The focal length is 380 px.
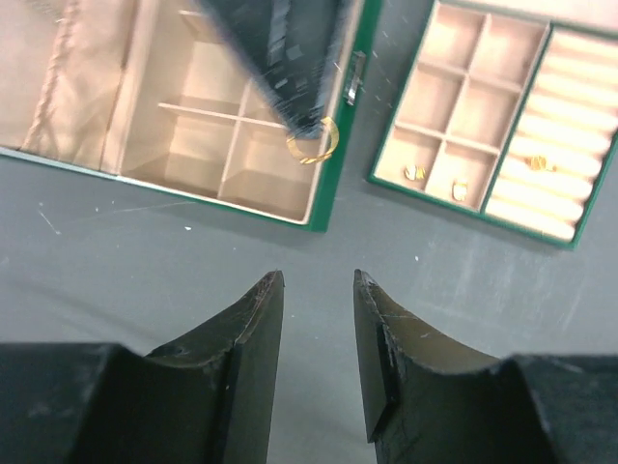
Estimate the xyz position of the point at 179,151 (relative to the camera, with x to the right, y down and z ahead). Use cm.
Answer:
(-12.8, -7.7, 35.6)

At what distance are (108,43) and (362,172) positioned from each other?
22.4cm

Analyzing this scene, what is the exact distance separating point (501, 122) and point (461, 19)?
8.7cm

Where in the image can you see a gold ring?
[314, 143]

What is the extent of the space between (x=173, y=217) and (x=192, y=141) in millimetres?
74

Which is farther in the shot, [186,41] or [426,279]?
[186,41]

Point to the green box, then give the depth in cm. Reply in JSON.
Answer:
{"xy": [330, 184], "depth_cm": 29.9}

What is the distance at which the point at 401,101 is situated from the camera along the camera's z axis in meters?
0.295

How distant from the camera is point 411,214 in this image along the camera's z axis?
12.24 inches

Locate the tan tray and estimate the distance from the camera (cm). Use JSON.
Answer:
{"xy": [439, 96], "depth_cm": 30.1}

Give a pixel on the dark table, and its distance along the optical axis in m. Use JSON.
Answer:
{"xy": [145, 261], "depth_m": 0.370}

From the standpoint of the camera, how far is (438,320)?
305 millimetres

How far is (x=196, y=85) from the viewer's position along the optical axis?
35.3 cm

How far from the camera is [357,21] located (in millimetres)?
265

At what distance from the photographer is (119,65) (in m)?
0.303

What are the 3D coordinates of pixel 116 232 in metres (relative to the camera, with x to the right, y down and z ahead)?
(-0.200, 0.000, 0.379)

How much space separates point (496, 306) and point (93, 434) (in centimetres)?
31.2

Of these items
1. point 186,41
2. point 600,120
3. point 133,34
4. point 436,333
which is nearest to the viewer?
point 436,333

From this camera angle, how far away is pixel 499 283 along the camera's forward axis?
0.295 meters

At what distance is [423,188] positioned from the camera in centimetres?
30.3

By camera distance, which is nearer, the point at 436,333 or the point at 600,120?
the point at 436,333
